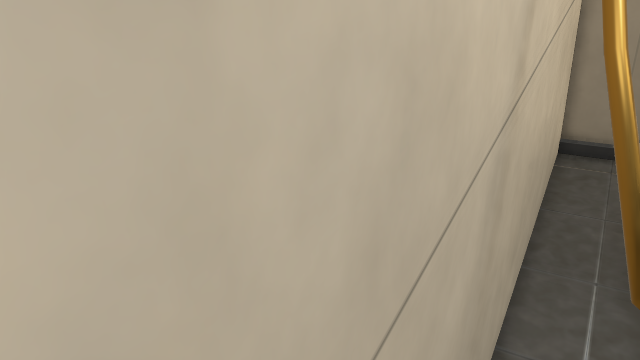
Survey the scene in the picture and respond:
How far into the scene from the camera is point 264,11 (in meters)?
0.18

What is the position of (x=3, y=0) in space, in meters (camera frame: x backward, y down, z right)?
(-0.107, -0.040, -0.070)

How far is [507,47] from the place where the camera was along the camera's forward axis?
615 millimetres

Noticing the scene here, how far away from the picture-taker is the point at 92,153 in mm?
132

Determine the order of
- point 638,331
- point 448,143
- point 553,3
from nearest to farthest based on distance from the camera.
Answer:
point 448,143 → point 553,3 → point 638,331

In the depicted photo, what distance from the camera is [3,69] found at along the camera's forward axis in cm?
10.9

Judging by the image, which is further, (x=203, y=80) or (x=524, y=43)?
(x=524, y=43)

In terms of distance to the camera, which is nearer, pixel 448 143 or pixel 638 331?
pixel 448 143

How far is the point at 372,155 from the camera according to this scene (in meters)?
0.30

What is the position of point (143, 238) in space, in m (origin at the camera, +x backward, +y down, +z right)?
(-0.153, 0.019, -0.056)

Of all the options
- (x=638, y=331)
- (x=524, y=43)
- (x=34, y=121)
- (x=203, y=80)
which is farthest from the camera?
(x=638, y=331)

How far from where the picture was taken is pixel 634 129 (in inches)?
23.39

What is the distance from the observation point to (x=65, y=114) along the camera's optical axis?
0.12 m

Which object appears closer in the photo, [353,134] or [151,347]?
[151,347]

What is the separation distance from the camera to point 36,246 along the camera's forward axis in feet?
0.40

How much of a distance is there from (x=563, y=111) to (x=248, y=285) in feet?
5.76

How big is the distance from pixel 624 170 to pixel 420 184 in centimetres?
35.6

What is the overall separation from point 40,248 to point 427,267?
38.4cm

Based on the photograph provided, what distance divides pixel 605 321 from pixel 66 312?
1256 millimetres

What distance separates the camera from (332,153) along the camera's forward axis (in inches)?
9.95

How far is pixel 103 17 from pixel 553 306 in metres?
1.26

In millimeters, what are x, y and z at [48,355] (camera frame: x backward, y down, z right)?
(-131, 48, -74)

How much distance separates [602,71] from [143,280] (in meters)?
1.82
